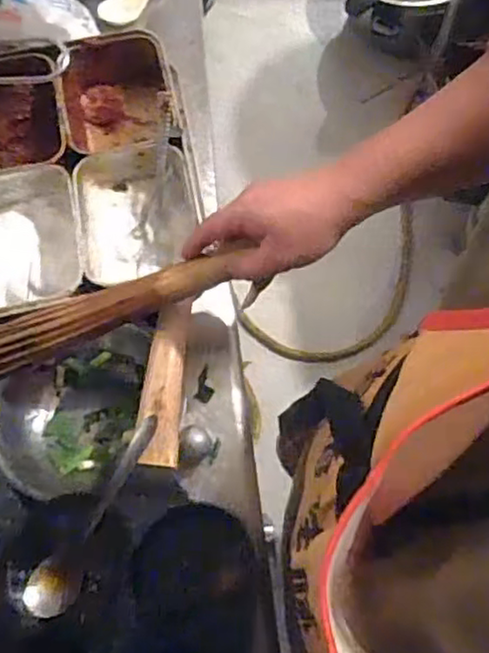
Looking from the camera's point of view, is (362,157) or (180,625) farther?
(180,625)

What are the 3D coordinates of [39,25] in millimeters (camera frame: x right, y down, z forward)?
(-209, -308, 646)

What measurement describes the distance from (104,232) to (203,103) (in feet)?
0.65

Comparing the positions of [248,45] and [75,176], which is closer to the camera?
[75,176]

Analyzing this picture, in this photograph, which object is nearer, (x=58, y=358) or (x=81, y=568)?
(x=81, y=568)

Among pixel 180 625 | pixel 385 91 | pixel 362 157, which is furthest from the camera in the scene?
pixel 385 91

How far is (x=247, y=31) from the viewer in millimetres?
1674

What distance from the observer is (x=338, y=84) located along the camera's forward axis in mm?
1593

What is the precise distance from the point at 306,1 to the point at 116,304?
1521mm

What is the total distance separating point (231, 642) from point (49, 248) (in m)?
0.38

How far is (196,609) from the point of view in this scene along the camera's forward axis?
0.53 m

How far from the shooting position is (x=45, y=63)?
657 millimetres

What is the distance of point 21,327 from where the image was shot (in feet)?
1.87

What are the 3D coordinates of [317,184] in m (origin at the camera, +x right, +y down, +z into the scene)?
(0.053, -0.105, 0.466)

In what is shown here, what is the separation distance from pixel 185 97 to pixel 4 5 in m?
0.20

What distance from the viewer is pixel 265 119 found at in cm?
156.9

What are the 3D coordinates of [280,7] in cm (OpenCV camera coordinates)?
(10.0, -89.1, 172.5)

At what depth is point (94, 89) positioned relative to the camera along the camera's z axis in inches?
27.49

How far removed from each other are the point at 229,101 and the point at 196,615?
1263 millimetres

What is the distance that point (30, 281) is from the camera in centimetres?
64.5

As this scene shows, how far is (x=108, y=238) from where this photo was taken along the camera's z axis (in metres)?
0.65

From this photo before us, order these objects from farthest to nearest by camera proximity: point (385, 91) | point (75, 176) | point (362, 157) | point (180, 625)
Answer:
1. point (385, 91)
2. point (75, 176)
3. point (180, 625)
4. point (362, 157)

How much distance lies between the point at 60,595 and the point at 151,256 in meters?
0.29
